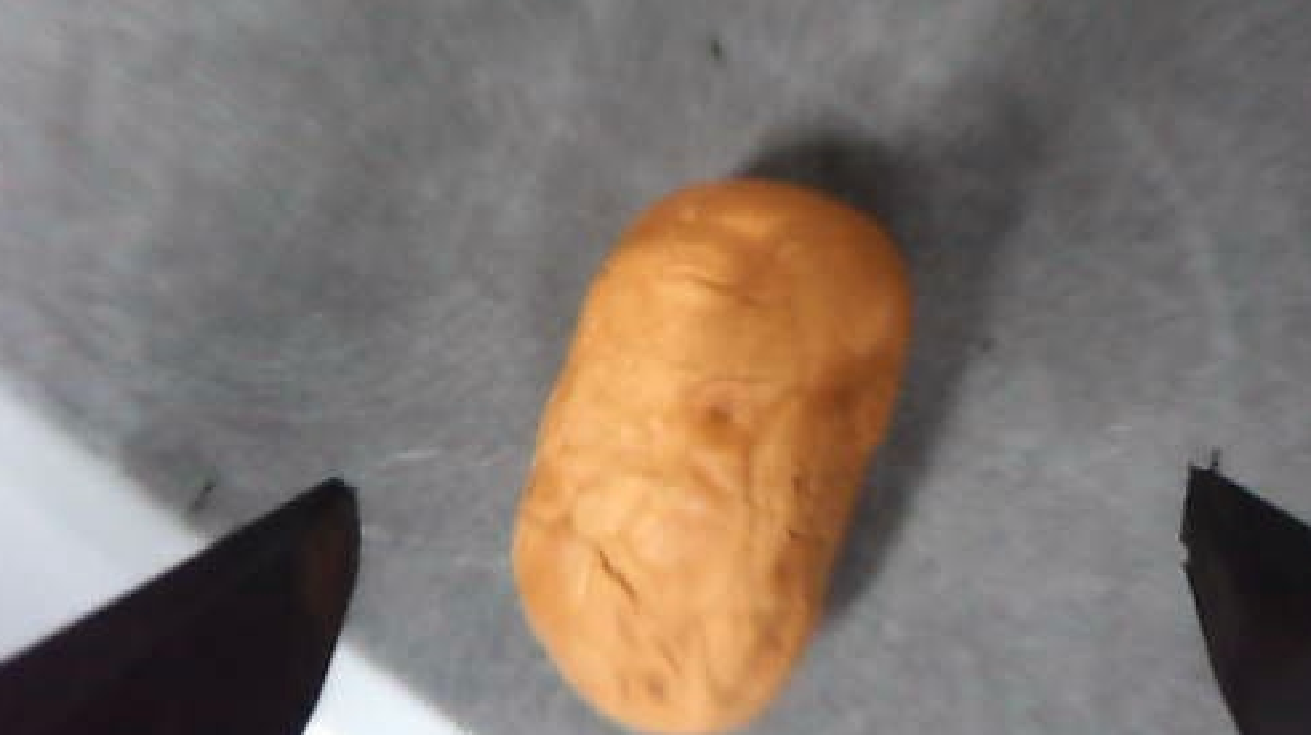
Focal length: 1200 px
Query: Determine whether the potato is wider than 3 centimetres.
Result: yes
Query: What's the depth of the potato in this frame in centimetres? Use a full sentence.
Result: Seen from the camera, the potato lies at a depth of 17.3 centimetres.
Query: Can you estimate how long the potato is in centimetres? Use a full sentence.
Result: The true length of the potato, not its pixel size, is 8.8 centimetres.
